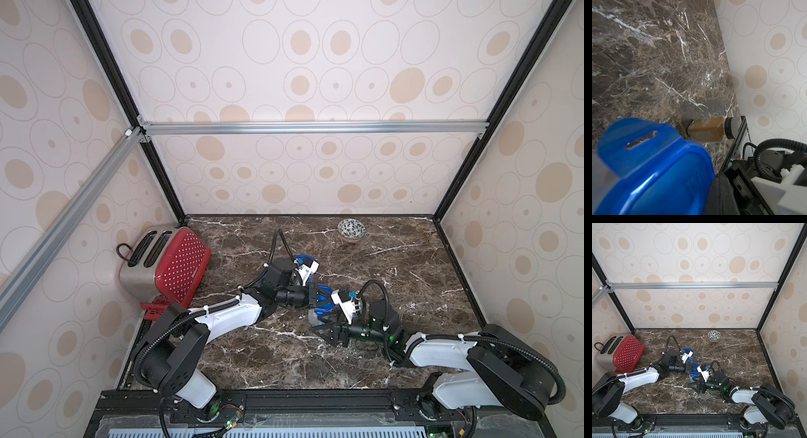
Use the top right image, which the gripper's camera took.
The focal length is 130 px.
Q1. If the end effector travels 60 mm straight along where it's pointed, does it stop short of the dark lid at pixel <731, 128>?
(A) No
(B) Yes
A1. B

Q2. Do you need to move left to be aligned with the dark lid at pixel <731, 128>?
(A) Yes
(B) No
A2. B

